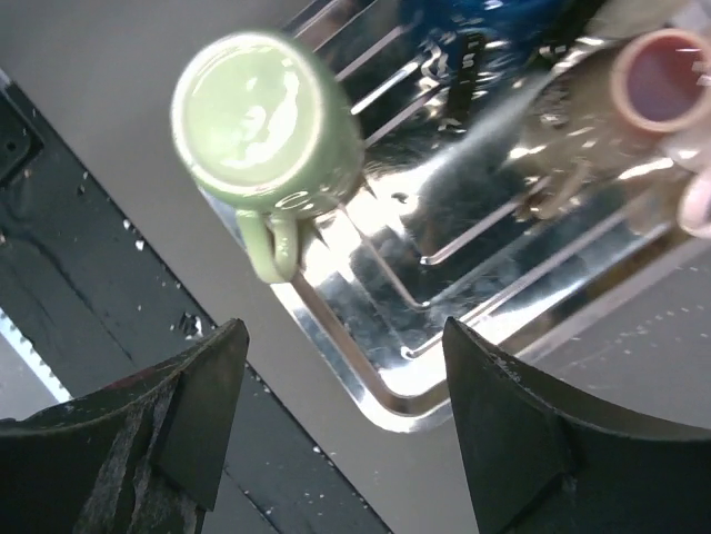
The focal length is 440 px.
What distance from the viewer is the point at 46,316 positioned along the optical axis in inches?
12.08

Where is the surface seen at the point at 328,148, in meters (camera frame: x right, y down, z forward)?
(-0.012, -0.056, 0.198)

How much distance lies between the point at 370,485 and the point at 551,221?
21.2 centimetres

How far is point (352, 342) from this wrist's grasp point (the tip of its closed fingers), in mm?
143

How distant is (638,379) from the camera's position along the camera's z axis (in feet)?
0.895

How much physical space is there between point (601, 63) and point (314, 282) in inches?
7.64

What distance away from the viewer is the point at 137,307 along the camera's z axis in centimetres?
30.2

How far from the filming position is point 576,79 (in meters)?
0.199

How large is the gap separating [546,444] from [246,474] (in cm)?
28.0

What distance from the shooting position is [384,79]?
0.893 feet

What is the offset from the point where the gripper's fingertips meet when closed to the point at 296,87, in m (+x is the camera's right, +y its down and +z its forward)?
(-0.022, -0.101, 0.042)

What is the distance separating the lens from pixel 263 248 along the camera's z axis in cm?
22.6

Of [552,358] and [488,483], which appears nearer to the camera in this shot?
[488,483]

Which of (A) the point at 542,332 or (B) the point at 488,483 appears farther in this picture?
(A) the point at 542,332

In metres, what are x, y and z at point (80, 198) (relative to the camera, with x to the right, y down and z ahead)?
(-0.191, -0.050, 0.300)

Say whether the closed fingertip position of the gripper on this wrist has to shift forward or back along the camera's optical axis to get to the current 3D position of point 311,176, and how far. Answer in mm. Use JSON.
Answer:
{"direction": "forward", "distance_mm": 51}

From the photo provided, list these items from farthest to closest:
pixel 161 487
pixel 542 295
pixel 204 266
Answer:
1. pixel 204 266
2. pixel 542 295
3. pixel 161 487

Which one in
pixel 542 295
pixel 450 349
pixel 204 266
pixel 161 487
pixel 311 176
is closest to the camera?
pixel 161 487

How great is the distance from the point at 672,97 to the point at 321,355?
231mm

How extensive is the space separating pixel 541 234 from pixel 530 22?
0.401 feet

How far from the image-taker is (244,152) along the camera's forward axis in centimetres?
19.7

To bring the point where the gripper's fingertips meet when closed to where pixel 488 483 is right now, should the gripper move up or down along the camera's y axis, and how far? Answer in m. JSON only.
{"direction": "down", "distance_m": 0.030}

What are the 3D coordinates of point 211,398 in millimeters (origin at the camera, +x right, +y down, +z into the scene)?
(-36, 32, 110)

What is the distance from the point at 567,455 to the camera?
0.216 ft

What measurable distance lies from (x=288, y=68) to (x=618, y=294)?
229 mm

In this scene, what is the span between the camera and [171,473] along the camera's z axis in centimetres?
8.5
